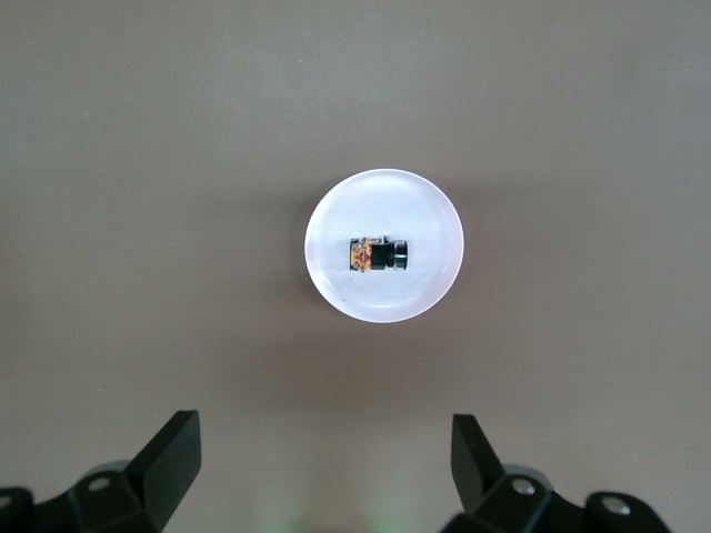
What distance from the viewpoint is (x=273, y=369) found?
1.850 feet

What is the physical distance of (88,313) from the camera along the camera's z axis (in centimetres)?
53.5

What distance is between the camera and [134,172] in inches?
19.11

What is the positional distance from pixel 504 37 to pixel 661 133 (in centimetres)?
21.3

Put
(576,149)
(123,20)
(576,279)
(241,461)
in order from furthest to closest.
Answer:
1. (241,461)
2. (576,279)
3. (576,149)
4. (123,20)

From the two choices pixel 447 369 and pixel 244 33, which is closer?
pixel 244 33

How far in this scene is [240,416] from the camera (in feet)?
1.92

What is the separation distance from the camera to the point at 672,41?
456 millimetres

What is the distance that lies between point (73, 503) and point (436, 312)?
0.48m

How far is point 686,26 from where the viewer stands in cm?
45.2

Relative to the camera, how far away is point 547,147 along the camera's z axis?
1.596 feet

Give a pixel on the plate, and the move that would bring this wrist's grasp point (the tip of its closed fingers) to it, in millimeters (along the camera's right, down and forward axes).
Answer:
(383, 199), offset (40, -140, 336)

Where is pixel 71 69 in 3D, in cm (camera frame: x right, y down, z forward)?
(-30.5, -21.2, 45.2)

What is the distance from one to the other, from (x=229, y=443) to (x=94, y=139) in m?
0.42

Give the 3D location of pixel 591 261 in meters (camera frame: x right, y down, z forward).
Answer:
(0.288, -0.009, 0.528)

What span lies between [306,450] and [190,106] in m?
0.47

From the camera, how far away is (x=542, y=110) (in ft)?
1.56

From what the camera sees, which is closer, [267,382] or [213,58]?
[213,58]
